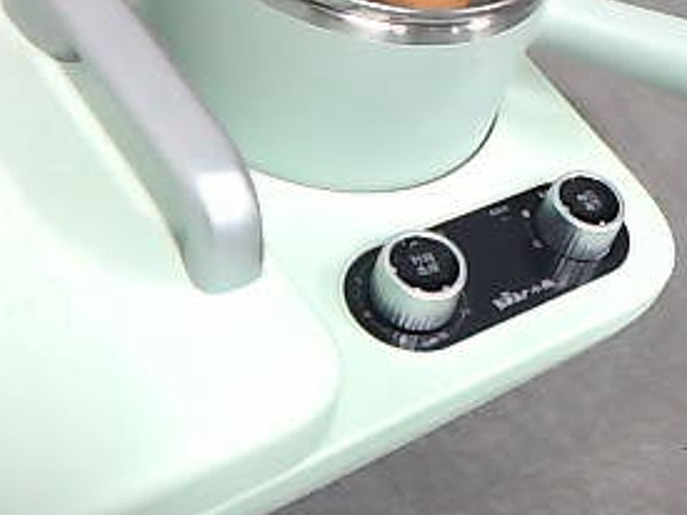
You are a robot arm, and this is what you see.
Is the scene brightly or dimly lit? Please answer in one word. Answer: Brightly
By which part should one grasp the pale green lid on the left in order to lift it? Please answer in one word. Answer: Handle
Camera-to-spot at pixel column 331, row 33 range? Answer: 38.8 cm.
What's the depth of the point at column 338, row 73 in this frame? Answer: 40.1 cm.
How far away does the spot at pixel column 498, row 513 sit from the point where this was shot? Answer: 44.2 cm.
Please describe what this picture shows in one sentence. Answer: The picture shows a pale green cooking appliance on a grey surface, with a silver handle on its lid, a matching pot, and a black control panel bearing two knobs.
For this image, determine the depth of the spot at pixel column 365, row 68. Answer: 39.9 cm.
